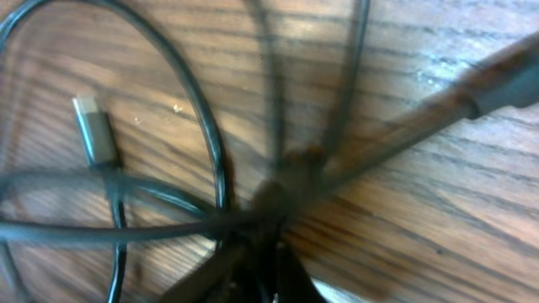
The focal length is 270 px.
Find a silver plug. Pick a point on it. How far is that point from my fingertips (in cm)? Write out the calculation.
Where the fingertips would meet: pixel (266, 250), depth: about 9.5 cm
Silver plug: pixel (93, 130), depth: about 11.3 cm
Forward = object depth - fingertip depth = 11.3 - 9.5 = 1.8 cm
Right of the fingertips: about -7.2 cm
Down from the fingertips: about -4.3 cm
Straight-line distance = sqrt(forward^2 + right^2 + down^2) = sqrt(1.8^2 + (-7.2)^2 + (-4.3)^2) = 8.6 cm
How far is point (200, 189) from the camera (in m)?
0.105
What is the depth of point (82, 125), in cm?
11.4
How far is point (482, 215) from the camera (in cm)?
7.8
